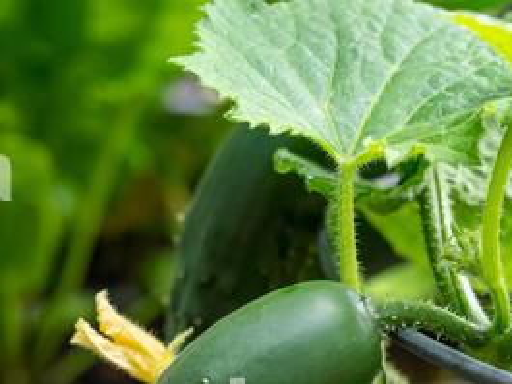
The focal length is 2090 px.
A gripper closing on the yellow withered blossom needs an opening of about 15 millimeters.
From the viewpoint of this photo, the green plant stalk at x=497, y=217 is 642 millimeters away.
